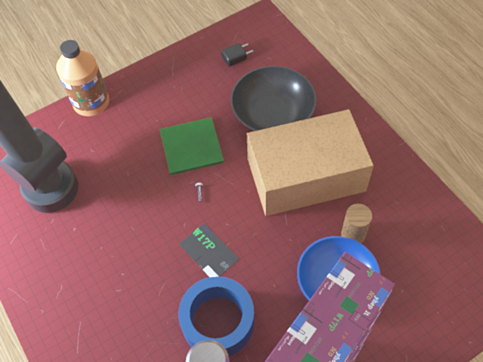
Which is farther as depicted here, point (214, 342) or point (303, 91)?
point (303, 91)

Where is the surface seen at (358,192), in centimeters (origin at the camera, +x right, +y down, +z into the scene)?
(19.3, 1.9, 101.0)

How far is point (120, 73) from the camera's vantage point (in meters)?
1.16

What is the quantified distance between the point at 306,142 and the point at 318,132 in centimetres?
2.8

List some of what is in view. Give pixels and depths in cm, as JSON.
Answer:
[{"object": "bottle", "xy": [81, 79], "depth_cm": 102.5}, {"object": "box", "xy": [309, 162], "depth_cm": 94.9}]

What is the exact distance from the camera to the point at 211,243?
97.6cm

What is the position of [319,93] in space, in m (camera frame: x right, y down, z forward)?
(0.143, -0.161, 1.120)

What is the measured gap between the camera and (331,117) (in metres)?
0.99

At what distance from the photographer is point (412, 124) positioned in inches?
71.46

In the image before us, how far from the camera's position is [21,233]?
99.7cm

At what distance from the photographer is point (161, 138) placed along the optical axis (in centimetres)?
107.2

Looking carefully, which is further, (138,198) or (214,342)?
(138,198)

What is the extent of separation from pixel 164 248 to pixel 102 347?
6.98 inches

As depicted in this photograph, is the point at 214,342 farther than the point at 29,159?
No

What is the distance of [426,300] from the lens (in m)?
0.92

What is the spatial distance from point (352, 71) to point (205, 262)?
1.15 meters

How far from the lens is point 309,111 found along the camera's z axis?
106.6cm

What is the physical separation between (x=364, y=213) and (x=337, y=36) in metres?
1.21
